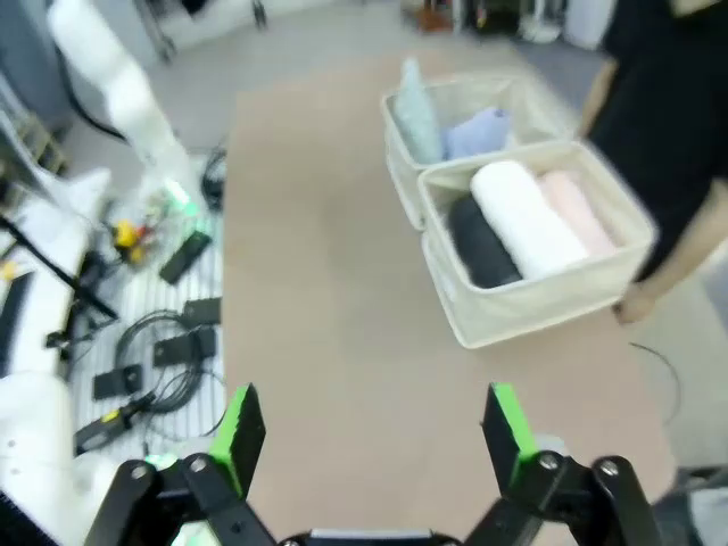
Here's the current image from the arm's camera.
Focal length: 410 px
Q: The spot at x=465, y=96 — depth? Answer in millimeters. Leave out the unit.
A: 709
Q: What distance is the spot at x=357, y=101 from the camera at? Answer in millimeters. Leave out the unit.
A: 922
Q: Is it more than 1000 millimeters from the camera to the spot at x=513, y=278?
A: no
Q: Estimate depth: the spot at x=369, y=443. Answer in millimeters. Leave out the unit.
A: 516
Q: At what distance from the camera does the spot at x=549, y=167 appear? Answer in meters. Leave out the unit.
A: 0.599
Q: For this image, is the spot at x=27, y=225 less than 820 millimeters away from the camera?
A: no
